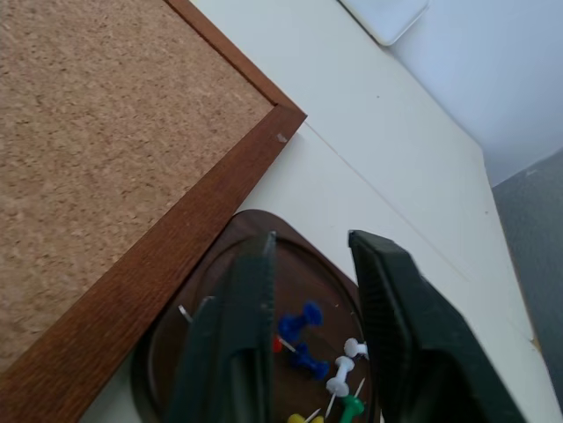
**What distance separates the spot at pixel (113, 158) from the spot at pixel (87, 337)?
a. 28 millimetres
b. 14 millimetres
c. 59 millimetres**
c

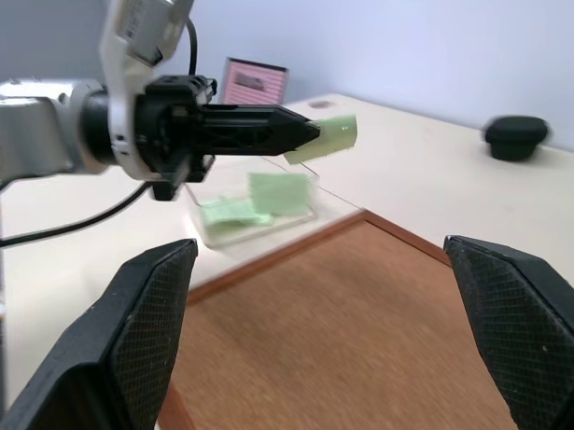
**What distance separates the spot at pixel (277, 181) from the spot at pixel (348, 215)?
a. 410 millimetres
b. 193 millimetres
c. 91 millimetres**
c

